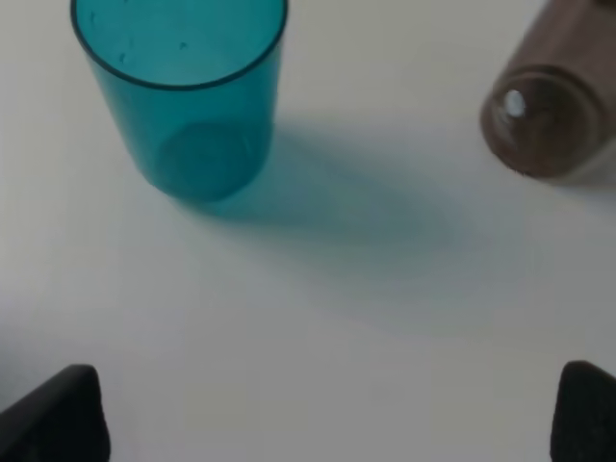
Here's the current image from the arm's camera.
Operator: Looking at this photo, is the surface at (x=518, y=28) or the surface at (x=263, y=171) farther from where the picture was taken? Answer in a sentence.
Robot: Seen from the camera, of the surface at (x=518, y=28) and the surface at (x=263, y=171) the further one is the surface at (x=518, y=28).
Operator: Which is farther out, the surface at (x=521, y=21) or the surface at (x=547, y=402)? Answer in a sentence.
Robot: Of the surface at (x=521, y=21) and the surface at (x=547, y=402), the one with the larger depth is the surface at (x=521, y=21).
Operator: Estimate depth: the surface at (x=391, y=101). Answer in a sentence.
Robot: Seen from the camera, the surface at (x=391, y=101) lies at a depth of 297 mm.
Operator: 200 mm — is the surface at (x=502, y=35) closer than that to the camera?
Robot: no
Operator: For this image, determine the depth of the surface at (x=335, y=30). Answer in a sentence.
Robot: The range from the camera to the surface at (x=335, y=30) is 311 mm.
